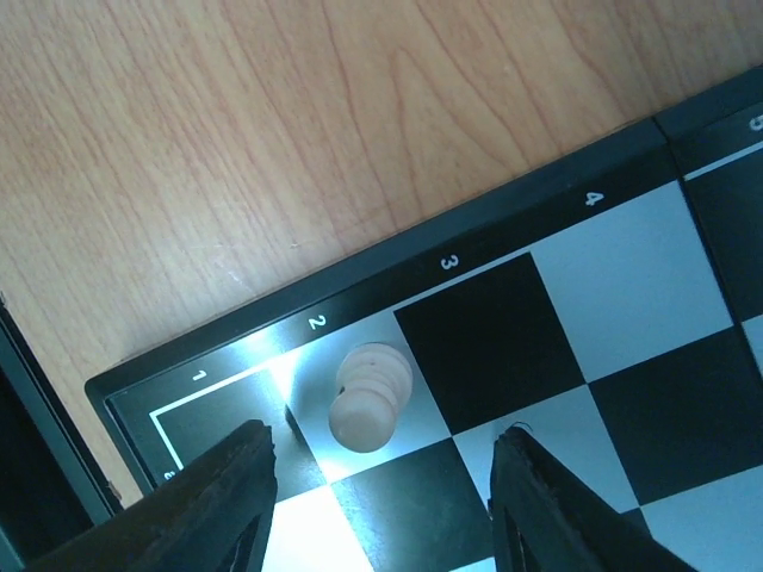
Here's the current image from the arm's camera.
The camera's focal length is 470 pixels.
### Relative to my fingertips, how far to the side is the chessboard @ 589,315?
Right by 4.2 centimetres

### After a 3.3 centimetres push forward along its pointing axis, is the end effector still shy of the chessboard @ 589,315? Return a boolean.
False

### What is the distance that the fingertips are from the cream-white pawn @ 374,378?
1.8 centimetres

